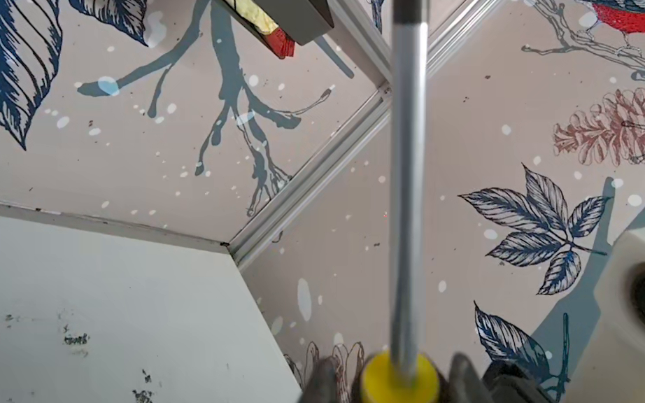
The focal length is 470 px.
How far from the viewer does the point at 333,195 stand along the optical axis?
0.887 m

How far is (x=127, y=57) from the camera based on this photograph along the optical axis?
55.0 centimetres

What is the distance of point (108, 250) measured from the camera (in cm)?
64.0

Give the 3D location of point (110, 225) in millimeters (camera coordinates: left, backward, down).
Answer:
(276, -697, 21)

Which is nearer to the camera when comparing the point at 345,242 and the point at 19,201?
the point at 19,201

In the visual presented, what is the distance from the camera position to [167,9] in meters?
0.531

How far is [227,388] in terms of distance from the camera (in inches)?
25.26

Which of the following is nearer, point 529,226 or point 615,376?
point 615,376

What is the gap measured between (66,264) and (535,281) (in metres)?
0.601

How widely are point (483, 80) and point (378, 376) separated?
0.770 m

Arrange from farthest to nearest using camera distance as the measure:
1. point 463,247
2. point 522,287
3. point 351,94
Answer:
point 351,94 → point 463,247 → point 522,287

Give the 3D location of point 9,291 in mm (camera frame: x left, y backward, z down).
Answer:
(280, -500, 69)

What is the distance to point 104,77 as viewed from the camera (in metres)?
0.554

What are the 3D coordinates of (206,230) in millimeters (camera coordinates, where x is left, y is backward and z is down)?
(190, -863, 37)

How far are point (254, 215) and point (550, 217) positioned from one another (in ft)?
1.697

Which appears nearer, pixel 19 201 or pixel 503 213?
pixel 19 201

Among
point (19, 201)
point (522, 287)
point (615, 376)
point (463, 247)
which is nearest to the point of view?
point (615, 376)

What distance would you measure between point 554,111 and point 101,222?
0.677 metres

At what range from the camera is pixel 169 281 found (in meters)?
0.693

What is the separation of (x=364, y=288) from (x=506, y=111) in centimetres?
36.6

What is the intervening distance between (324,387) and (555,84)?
2.495 feet

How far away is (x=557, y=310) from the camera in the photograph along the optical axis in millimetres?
674

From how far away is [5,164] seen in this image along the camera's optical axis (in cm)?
56.5
